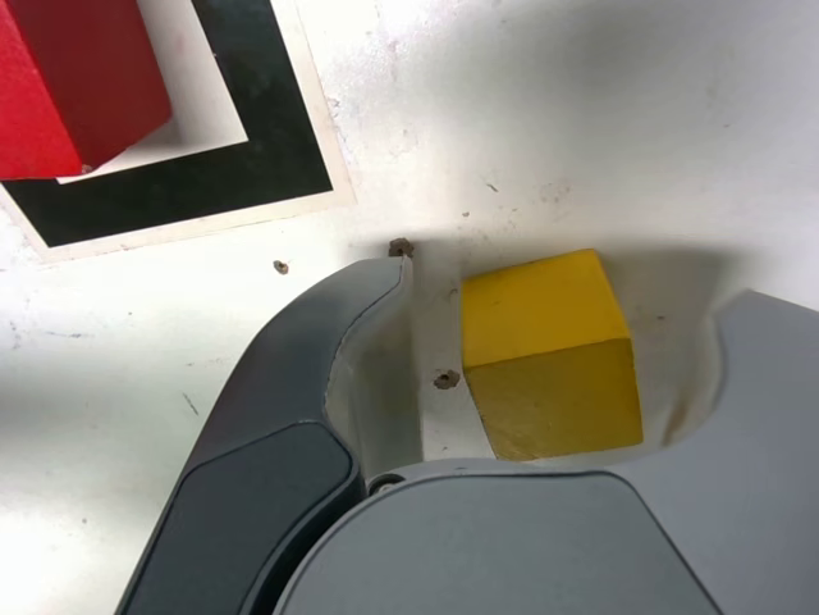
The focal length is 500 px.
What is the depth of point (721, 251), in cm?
14.4
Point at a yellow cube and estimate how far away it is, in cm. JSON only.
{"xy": [547, 342], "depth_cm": 12.1}
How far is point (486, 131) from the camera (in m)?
0.129
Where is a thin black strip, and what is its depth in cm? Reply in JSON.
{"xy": [274, 167], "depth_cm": 13.9}
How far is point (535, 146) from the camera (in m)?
0.130
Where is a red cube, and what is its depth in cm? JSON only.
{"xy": [83, 95], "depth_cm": 9.9}
